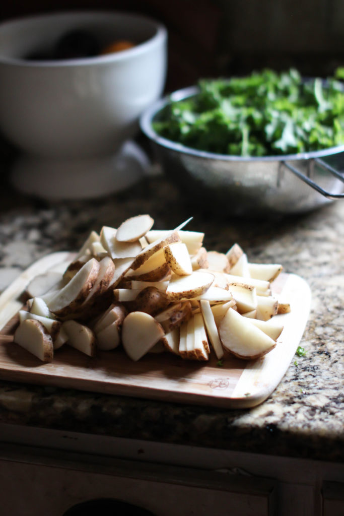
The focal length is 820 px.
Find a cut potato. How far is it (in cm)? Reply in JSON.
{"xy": [211, 328], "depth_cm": 77.7}
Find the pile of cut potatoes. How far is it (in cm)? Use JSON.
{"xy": [152, 299], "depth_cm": 77.9}
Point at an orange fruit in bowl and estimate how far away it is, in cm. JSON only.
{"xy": [117, 46], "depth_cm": 112.9}
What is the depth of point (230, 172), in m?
0.976
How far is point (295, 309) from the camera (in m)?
0.842
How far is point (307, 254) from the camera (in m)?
0.986
